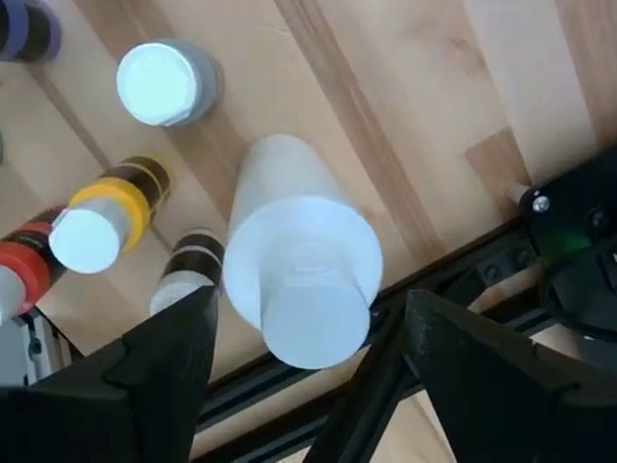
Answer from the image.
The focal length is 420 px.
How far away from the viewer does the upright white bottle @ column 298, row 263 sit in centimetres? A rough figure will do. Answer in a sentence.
Seen from the camera, the upright white bottle @ column 298, row 263 lies at a depth of 11 centimetres.
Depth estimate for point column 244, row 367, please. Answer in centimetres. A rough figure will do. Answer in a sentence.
From where the picture was taken, point column 244, row 367 is about 30 centimetres away.
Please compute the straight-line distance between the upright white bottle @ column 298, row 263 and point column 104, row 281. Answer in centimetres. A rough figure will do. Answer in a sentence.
In the real scene, the upright white bottle @ column 298, row 263 and point column 104, row 281 are separated by 21 centimetres, point to point.
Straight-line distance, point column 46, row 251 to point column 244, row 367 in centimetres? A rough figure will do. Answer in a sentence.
The distance of point column 46, row 251 from point column 244, row 367 is about 16 centimetres.
